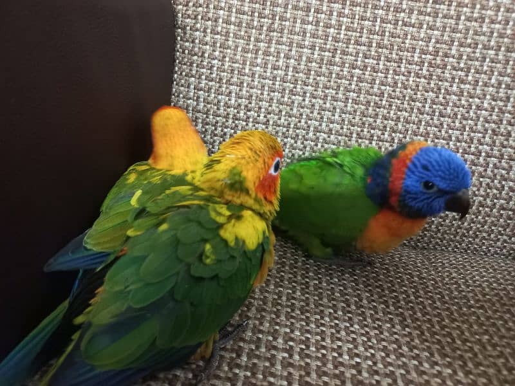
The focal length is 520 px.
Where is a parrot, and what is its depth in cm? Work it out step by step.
Pixel: (367, 196)
Edge pixels: (273, 221), (470, 175)
Apparent span = √((470 − 273)² + (221 − 175)²) = 202 px
True span ≈ 11.5 cm
Depth = focal length × true span ÷ apparent span = 520 × 11.5 ÷ 202 = 29.6 cm
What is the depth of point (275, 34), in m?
0.316
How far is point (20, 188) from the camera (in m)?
0.203
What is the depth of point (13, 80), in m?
0.194
